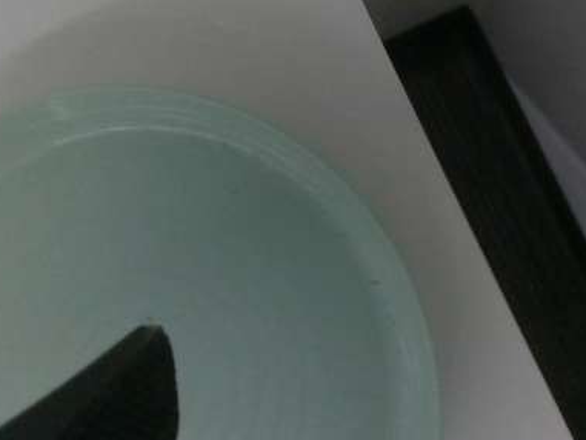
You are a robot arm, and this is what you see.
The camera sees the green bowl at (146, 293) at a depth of 22 centimetres.
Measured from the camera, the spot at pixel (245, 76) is 22 centimetres away.
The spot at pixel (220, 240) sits 22 centimetres from the camera.
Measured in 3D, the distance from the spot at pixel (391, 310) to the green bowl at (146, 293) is 8 centimetres.
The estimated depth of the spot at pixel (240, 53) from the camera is 22 centimetres.
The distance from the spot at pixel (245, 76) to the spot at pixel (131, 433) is 14 centimetres.
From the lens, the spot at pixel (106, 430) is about 9 centimetres away.
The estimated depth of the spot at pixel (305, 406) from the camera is 22 centimetres.
